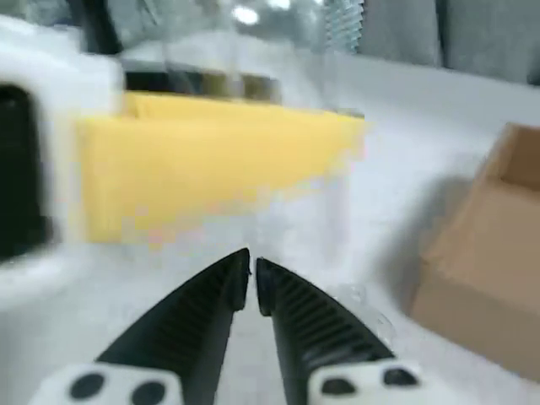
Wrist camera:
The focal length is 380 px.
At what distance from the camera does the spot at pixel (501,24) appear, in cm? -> 44.3 centimeters
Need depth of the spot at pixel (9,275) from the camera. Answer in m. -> 0.080 meters
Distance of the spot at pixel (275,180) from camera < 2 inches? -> no
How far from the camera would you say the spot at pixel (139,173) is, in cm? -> 8.4 centimeters
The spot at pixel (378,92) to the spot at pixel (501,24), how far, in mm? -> 166 millimeters
